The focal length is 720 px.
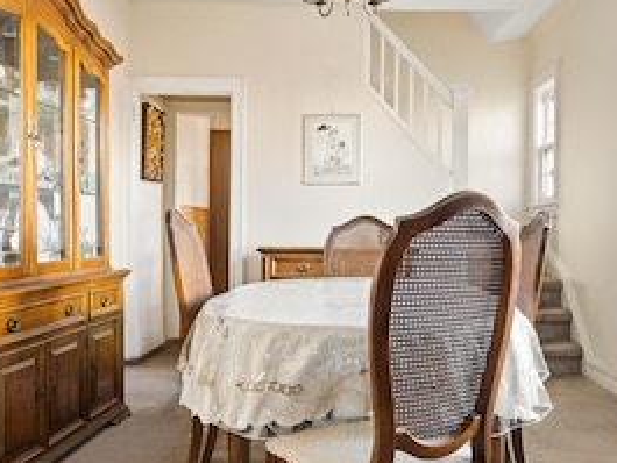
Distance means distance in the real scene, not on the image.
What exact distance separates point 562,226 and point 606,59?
1423 millimetres

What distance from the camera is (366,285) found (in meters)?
2.92

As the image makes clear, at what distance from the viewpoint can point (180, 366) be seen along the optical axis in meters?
2.45

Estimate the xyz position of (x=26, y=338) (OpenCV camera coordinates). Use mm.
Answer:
(-1058, 409, 2862)

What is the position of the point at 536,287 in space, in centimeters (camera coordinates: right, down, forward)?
(86, 21, 263)

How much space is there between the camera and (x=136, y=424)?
3.77 m

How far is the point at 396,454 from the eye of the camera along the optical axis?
5.45 feet

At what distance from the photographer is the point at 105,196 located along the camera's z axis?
395 cm

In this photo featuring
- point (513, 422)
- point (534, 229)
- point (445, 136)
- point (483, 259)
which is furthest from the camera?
point (445, 136)

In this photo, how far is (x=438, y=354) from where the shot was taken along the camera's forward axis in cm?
162

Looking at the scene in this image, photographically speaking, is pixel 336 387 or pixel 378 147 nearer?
pixel 336 387

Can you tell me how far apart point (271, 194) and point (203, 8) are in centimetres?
146

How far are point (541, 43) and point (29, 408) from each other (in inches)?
194

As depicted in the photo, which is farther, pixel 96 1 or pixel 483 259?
pixel 96 1

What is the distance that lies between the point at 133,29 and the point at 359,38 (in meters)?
1.66

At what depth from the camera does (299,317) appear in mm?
2025

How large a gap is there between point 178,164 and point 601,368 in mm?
3886

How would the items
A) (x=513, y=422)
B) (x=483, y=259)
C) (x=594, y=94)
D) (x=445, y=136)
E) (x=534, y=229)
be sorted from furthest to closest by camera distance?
(x=445, y=136) > (x=594, y=94) > (x=534, y=229) > (x=513, y=422) > (x=483, y=259)

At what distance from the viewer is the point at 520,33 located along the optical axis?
250 inches

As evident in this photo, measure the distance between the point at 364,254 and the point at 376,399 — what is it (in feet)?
7.57

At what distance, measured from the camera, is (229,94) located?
17.9 feet

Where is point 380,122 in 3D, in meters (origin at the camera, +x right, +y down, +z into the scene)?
(0.55, -0.81, 5.32)

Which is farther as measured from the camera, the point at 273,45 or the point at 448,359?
the point at 273,45
